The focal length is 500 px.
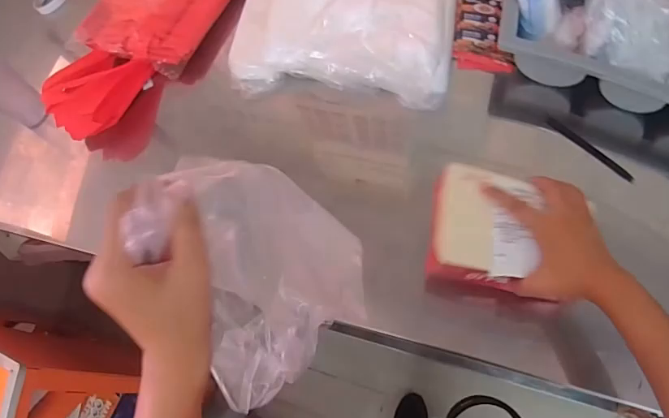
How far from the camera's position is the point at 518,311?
23.70 inches

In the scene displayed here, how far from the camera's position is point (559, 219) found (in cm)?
47.4

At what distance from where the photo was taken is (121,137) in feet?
2.596

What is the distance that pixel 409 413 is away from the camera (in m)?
1.246

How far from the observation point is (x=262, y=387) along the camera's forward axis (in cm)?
38.5

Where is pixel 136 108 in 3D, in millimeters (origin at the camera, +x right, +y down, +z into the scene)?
(-315, -177, 769)

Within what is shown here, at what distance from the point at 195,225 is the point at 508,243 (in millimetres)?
323

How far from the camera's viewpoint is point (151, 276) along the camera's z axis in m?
0.269

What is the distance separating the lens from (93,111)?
708mm

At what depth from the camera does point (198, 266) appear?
0.274m

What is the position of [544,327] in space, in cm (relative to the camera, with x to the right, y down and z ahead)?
(27.9, 14.4, 60.9)

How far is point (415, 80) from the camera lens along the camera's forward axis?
0.618 meters

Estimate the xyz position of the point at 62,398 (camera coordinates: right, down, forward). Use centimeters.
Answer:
(-50.8, 33.1, 78.3)
